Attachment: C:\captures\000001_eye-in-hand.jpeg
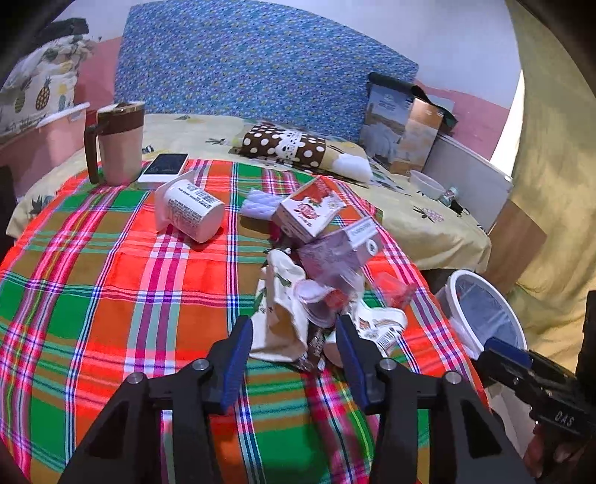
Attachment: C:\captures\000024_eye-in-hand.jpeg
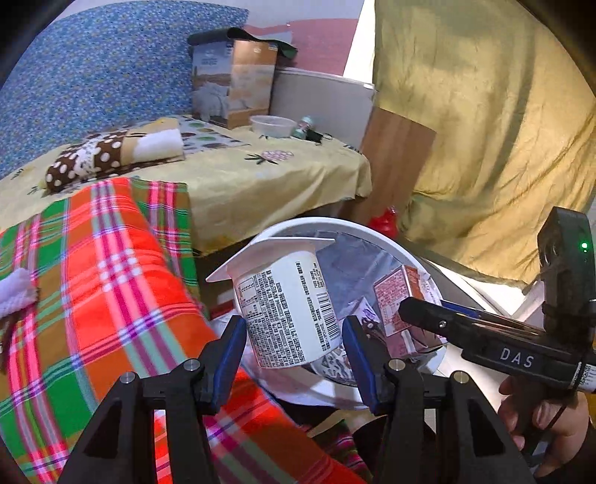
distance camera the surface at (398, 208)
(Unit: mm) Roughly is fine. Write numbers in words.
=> nine hundred forty-one millimetres
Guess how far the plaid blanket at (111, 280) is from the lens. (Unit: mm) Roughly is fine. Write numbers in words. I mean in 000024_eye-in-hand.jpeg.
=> one hundred sixty-one millimetres
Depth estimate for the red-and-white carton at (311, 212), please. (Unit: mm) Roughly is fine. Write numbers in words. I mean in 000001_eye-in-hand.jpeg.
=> two hundred forty millimetres
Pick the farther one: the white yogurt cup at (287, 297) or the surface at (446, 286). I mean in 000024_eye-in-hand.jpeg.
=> the surface at (446, 286)
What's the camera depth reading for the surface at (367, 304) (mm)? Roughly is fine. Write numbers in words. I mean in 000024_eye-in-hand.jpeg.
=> three hundred twenty-eight millimetres
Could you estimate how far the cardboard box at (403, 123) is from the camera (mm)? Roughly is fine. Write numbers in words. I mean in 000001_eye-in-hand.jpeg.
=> nine hundred seventy-eight millimetres
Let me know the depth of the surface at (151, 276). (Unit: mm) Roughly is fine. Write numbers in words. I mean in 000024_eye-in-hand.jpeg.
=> one hundred eighty millimetres
